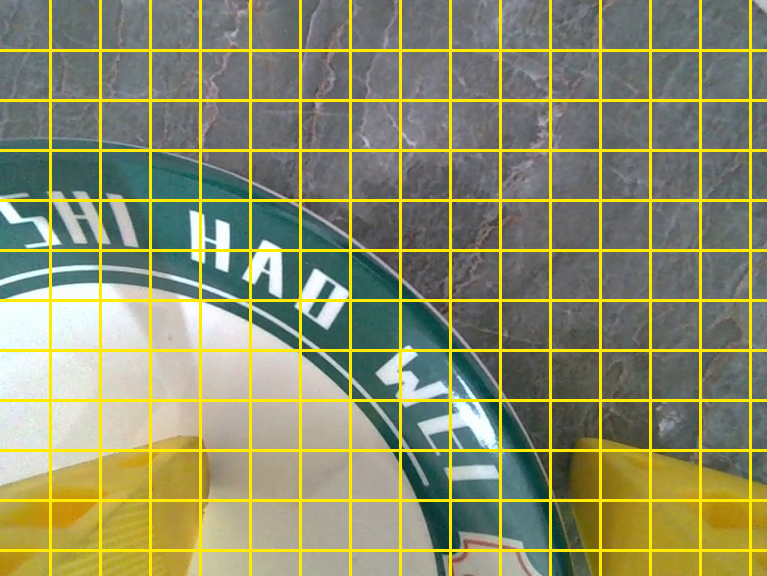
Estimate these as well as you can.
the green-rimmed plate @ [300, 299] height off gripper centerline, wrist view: Up: 3.5 centimetres
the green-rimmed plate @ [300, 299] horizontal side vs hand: Left
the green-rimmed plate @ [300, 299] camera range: 8.1 centimetres
